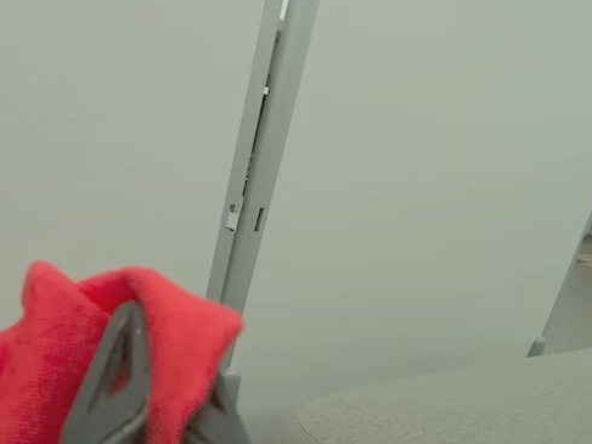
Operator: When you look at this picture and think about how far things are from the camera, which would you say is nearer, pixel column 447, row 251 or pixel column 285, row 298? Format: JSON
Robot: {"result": "pixel column 285, row 298"}
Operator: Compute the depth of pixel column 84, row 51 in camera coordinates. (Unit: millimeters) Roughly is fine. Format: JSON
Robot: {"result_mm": 627}
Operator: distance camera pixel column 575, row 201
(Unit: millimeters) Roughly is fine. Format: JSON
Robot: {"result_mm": 1499}
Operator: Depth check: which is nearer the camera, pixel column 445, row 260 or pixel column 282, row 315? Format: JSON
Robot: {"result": "pixel column 282, row 315"}
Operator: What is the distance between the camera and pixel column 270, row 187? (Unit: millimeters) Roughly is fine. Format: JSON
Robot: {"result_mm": 875}
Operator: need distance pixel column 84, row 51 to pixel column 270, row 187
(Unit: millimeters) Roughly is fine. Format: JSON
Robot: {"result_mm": 339}
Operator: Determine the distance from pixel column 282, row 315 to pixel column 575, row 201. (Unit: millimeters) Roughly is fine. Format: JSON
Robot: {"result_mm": 833}
